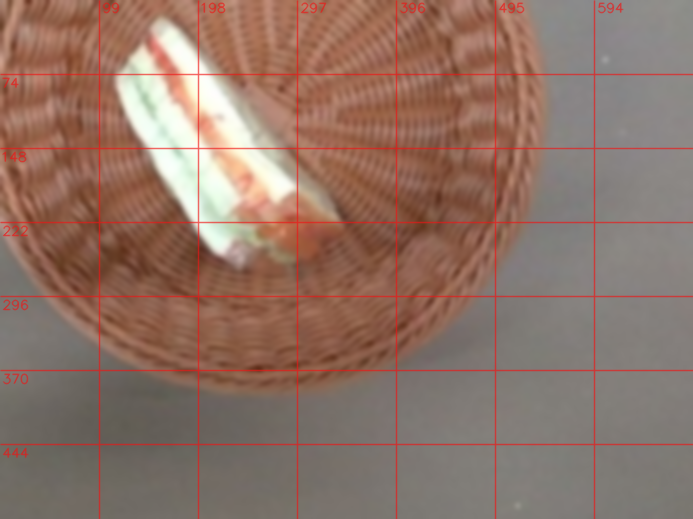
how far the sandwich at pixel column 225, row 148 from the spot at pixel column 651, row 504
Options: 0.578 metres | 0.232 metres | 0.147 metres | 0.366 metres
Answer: 0.366 metres
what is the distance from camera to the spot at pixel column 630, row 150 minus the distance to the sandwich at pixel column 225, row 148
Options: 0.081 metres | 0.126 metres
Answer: 0.126 metres
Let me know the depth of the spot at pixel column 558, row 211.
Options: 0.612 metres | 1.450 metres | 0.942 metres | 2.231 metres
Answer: 0.612 metres
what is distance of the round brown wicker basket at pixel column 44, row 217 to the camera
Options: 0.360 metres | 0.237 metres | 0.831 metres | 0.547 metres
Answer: 0.547 metres
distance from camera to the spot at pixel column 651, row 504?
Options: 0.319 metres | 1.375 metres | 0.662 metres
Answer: 0.662 metres
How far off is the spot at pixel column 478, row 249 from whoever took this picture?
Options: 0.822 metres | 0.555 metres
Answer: 0.555 metres
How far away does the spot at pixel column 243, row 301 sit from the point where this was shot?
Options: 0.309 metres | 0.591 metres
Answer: 0.591 metres
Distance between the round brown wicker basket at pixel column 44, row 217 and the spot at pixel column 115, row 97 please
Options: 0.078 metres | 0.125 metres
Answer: 0.078 metres
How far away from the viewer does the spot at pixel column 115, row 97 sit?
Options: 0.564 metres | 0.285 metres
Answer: 0.564 metres
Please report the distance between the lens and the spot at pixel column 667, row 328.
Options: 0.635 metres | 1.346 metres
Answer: 0.635 metres
